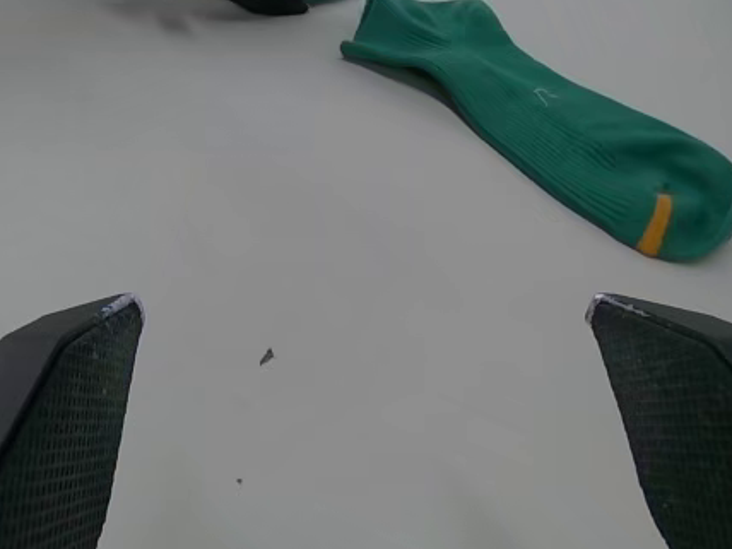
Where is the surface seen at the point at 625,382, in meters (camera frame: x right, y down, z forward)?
(0.037, 0.015, 0.098)

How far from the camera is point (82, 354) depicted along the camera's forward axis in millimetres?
78

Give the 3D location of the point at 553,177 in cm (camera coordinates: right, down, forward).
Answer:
(8.4, -4.4, 30.9)

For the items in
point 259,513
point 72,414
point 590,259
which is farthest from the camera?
point 590,259

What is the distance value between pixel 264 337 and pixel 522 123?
0.180m

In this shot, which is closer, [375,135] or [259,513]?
[259,513]

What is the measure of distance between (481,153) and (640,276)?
9.0 centimetres

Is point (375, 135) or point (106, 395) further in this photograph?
point (375, 135)

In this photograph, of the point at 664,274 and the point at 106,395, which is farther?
the point at 664,274

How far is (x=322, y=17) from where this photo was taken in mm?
372

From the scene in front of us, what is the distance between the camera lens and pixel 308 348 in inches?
8.83

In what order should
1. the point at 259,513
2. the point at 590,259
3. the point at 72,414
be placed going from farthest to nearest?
1. the point at 590,259
2. the point at 259,513
3. the point at 72,414

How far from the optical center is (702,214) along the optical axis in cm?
30.3

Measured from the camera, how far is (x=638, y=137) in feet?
1.075

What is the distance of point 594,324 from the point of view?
0.106 metres

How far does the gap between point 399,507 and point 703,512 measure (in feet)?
0.408

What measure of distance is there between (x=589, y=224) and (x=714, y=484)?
0.235 metres

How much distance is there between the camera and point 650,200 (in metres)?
0.300

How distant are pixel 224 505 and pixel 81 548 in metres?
0.102

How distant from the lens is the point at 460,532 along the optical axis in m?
0.190

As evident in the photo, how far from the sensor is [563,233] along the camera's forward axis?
293mm

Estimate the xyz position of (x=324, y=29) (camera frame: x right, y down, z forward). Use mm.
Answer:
(-23, -135, 364)

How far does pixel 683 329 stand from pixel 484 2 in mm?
353
